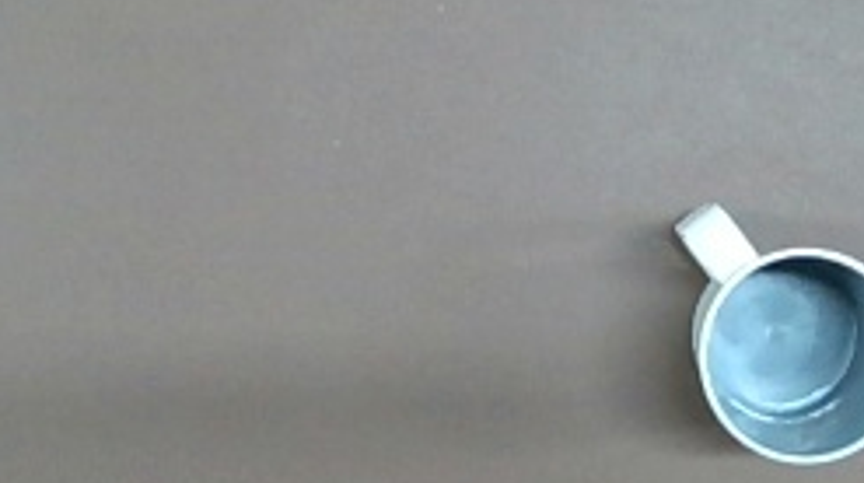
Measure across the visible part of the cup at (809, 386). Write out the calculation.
Actual size ~ 9.5 cm
Endpoints: (789, 249), (821, 464)
Size in the image = sqrt((821 - 789)**2 + (464 - 249)**2) = 217 px
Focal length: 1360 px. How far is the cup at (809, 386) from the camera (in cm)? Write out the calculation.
Depth = focal length * actual size / size in the image = 1360 * 9.5 / 217 = 59.5 cm
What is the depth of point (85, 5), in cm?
59.3
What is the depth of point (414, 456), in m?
0.625
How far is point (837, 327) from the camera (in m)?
0.598
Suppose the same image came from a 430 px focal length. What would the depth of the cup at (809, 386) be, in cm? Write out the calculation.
Depth = focal length * actual size / size in the image = 430 * 9.5 / 217 = 18.8 cm
